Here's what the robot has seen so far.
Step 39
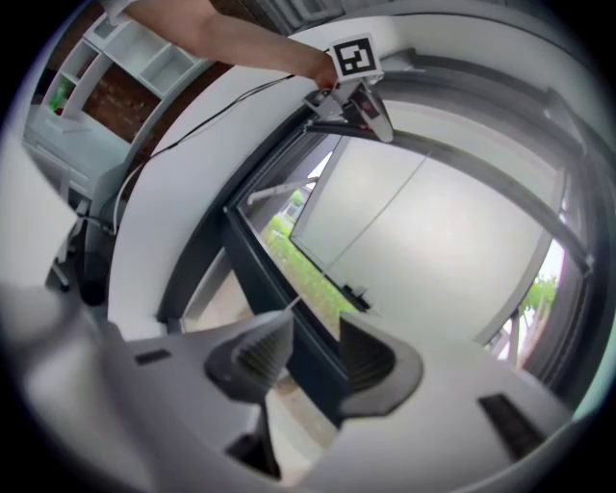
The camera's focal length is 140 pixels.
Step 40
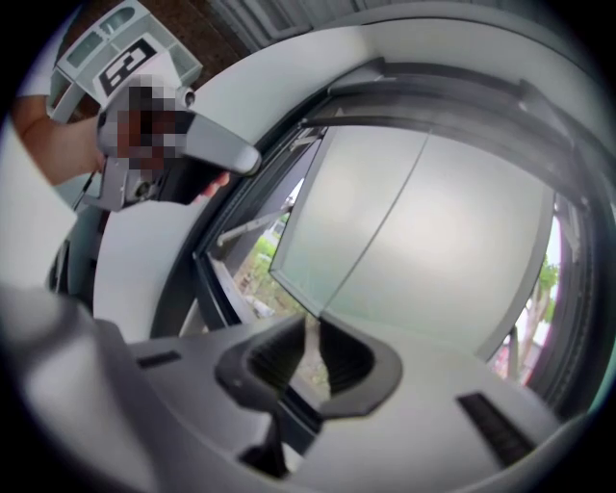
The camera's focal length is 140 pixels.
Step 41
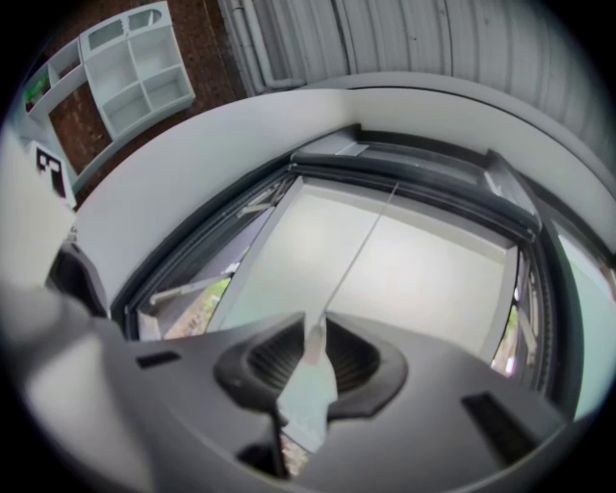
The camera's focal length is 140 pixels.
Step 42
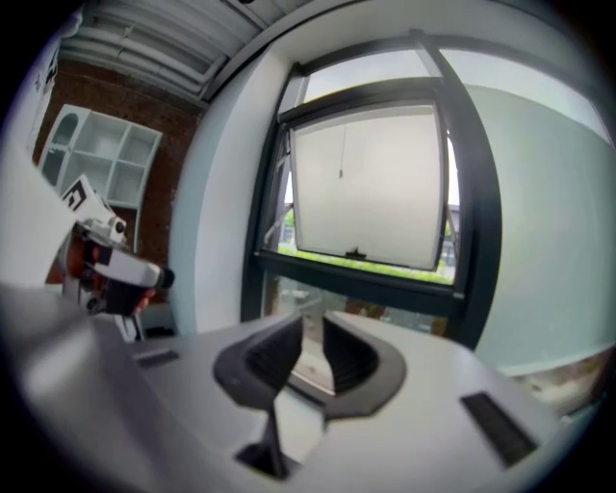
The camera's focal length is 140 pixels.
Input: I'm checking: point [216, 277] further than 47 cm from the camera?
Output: Yep.
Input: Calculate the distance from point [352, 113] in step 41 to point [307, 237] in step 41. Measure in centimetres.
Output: 100.7
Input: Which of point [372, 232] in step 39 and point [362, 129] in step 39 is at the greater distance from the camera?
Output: point [372, 232] in step 39
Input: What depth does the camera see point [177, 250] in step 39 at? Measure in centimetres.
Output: 43.9
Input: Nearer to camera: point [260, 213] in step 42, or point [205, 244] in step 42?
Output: point [205, 244] in step 42
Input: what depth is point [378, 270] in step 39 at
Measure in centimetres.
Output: 44.8
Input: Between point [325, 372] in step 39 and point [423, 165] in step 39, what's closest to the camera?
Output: point [325, 372] in step 39
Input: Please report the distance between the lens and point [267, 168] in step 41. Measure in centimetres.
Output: 49.3
